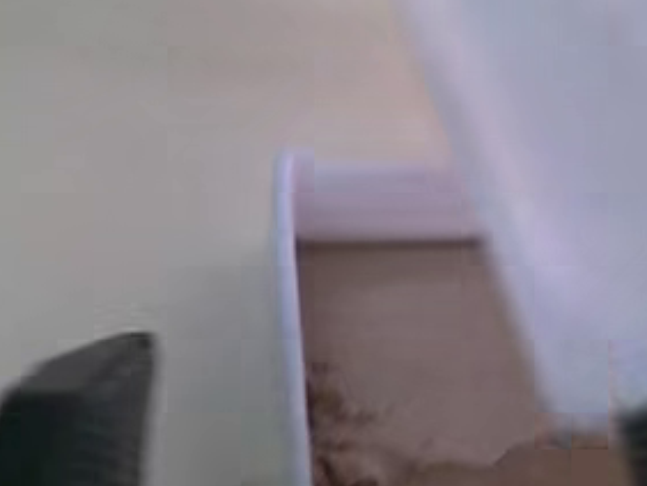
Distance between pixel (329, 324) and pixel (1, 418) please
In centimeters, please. 6.7
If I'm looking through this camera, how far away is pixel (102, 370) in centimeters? 8.3
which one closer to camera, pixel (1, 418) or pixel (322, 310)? pixel (1, 418)
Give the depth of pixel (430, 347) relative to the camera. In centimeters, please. 13.6
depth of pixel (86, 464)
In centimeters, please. 7.3
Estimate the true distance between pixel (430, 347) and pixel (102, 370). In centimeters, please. 6.4
